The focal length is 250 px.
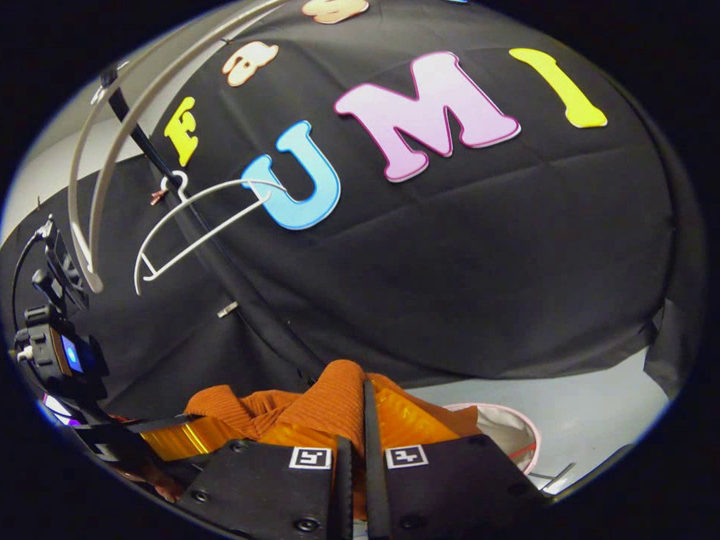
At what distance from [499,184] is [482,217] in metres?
0.10

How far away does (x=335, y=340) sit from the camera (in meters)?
0.97

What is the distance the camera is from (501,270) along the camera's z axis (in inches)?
20.67

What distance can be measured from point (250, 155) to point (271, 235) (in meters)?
0.30

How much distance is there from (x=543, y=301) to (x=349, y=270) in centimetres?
58.3

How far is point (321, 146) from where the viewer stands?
20.20 inches

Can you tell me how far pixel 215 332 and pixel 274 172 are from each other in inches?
30.87

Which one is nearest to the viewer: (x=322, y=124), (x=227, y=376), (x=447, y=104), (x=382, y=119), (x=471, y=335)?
(x=447, y=104)

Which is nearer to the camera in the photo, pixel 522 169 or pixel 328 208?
pixel 522 169

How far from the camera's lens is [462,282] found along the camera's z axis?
1.927 feet

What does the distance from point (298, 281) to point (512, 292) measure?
2.186 ft

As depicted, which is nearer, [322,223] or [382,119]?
[382,119]

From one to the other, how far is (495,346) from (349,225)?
0.64 meters

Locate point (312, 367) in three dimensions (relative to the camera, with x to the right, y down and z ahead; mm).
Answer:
(-227, 532, 1048)

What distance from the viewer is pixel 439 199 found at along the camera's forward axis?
0.49 meters

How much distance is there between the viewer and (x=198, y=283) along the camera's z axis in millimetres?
834

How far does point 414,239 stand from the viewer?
56.8cm

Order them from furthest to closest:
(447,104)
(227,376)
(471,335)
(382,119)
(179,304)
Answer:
1. (227,376)
2. (179,304)
3. (471,335)
4. (382,119)
5. (447,104)

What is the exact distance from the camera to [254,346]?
975 millimetres

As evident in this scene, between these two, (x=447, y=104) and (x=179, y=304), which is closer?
(x=447, y=104)

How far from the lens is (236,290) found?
2.974ft

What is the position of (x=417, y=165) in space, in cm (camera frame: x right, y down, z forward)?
(12.5, -25.6, 46.2)

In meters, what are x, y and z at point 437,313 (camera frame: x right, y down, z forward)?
(0.233, 0.147, 0.679)
